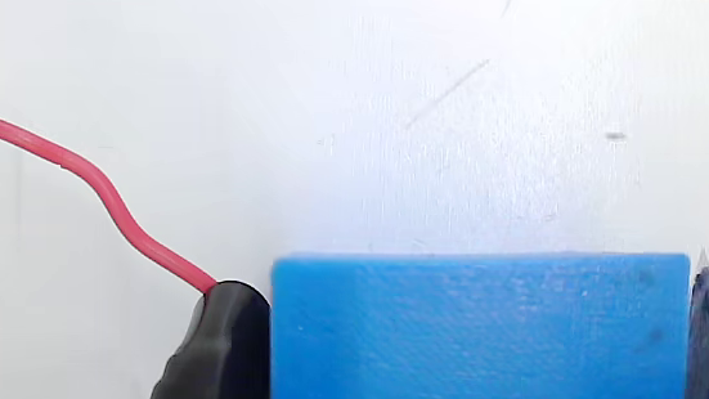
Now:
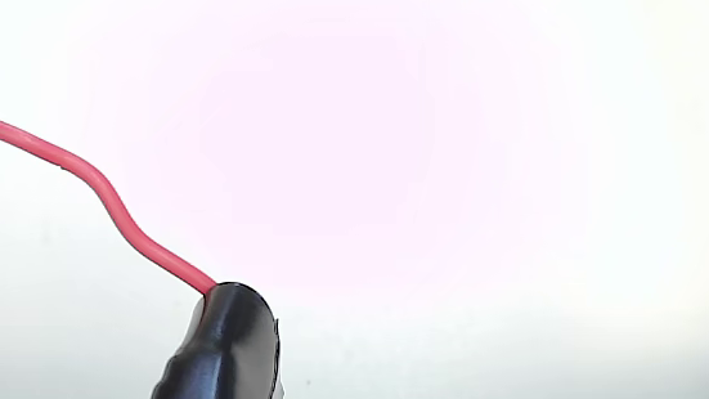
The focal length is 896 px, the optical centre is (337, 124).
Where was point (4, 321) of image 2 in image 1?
out of view
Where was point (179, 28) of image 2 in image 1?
[644, 121]
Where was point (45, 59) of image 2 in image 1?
[411, 189]
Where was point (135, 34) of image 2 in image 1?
[573, 133]
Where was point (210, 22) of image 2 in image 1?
[690, 108]
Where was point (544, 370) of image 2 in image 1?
out of view
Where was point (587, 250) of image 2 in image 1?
out of view
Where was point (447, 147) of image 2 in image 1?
out of view
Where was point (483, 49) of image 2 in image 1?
out of view
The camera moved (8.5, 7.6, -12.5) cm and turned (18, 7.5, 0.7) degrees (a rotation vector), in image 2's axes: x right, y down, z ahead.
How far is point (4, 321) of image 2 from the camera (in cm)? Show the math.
Same point in image 1: out of view, so can't triangulate
Depth ≈ 22.5 cm
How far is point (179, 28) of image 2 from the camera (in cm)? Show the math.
Same point in image 1: (644, 121)
Lens distortion: too large to triangulate
Depth ≈ 27.4 cm
